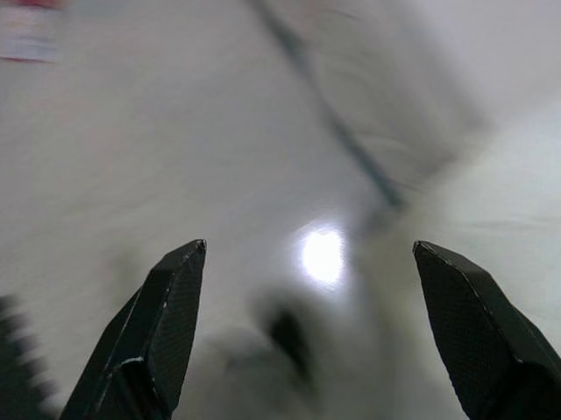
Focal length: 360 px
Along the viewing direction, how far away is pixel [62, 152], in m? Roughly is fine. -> About 0.84 m.
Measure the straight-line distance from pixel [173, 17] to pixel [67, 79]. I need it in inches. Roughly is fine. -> About 12 in.
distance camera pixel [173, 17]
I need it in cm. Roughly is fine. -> About 88 cm.
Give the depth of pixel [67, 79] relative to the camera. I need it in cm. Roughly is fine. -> About 86 cm.
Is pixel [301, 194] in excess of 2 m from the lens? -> No.
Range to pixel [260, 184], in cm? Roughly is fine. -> About 83 cm.
